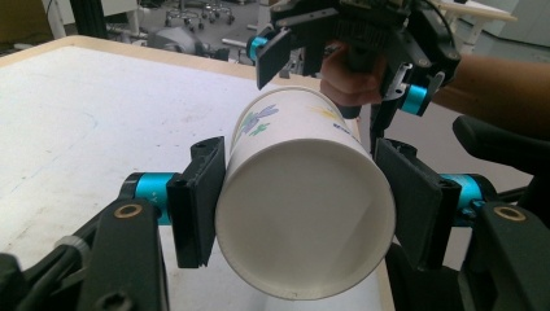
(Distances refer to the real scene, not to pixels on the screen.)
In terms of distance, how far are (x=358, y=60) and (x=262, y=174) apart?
0.187 m

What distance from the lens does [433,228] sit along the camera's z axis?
72mm

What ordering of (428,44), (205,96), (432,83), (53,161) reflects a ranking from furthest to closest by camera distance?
1. (205,96)
2. (53,161)
3. (428,44)
4. (432,83)

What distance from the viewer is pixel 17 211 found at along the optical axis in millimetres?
215

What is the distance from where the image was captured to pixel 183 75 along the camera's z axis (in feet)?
1.503

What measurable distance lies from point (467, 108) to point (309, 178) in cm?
31.3

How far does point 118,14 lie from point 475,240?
312.2 centimetres

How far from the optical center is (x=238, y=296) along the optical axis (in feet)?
0.620

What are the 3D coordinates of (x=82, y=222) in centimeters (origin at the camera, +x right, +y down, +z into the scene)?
(-14.9, 5.2, 21.6)

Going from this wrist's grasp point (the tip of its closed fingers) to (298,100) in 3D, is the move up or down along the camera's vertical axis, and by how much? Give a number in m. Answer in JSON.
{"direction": "up", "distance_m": 0.030}

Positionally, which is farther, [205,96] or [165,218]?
[205,96]

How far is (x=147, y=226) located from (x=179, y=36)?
2029 millimetres

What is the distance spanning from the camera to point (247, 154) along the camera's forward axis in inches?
3.17

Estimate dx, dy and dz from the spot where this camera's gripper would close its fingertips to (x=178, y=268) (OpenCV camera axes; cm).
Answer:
(-7.8, 7.3, 8.4)

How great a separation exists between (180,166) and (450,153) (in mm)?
1588

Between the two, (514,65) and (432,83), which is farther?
(514,65)

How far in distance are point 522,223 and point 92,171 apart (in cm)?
30.0

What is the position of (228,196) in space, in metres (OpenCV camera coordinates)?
(-0.013, 0.012, 0.080)

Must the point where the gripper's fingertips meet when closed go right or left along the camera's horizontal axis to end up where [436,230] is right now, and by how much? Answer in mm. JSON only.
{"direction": "right", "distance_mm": 32}

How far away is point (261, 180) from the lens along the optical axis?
79 mm

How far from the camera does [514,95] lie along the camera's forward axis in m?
0.288

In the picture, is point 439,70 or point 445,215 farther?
point 439,70

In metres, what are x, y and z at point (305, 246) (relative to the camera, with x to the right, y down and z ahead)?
(0.009, 0.028, 0.084)

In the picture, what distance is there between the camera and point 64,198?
0.759 feet

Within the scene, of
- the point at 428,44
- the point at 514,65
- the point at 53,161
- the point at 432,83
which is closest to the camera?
the point at 432,83

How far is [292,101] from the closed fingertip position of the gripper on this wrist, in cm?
3.0

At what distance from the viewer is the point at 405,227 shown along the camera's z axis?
82 mm
